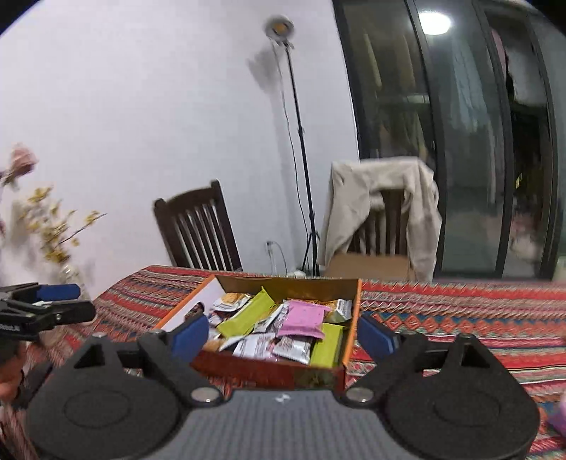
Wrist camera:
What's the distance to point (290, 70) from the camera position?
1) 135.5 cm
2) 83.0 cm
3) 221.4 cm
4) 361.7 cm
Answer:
1
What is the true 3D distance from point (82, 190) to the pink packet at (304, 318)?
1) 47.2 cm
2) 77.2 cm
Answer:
2
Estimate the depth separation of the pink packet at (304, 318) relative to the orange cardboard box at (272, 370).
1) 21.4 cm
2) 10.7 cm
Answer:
2
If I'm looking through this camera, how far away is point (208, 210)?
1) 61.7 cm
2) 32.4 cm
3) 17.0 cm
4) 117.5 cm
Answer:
4
